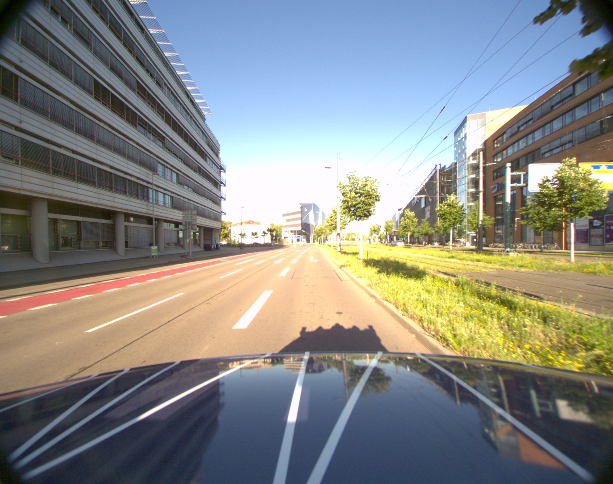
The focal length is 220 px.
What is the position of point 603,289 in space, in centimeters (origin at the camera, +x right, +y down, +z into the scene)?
(1006, 153, 733)

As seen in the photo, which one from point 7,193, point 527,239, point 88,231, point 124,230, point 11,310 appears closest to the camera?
point 11,310

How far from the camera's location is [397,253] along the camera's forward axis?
26.3 metres

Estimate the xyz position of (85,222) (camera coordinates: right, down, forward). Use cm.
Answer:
(-1671, -162, 1617)

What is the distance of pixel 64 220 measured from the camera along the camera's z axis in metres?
14.6

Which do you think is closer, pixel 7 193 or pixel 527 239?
pixel 7 193

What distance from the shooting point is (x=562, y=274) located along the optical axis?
10394 millimetres

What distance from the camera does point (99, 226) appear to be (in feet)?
57.1

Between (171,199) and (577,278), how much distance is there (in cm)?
3363

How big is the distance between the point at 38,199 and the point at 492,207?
63.5 meters

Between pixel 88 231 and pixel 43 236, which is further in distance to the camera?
pixel 88 231

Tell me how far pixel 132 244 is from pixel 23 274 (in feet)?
31.1

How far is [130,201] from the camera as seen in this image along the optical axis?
19.2 metres

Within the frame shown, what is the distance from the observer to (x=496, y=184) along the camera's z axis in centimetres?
4322

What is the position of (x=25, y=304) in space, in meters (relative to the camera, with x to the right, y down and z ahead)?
(-8.86, 1.88, 6.76)

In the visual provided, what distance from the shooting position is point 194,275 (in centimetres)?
1196

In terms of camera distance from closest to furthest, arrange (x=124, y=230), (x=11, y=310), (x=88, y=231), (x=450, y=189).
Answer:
(x=11, y=310)
(x=88, y=231)
(x=124, y=230)
(x=450, y=189)

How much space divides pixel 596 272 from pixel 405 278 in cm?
926

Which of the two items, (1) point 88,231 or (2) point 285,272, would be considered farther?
(1) point 88,231

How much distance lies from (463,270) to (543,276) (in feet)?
9.89

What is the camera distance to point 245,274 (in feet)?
38.0

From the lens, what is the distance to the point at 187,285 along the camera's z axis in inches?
355

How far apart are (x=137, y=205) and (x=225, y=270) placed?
1379 cm
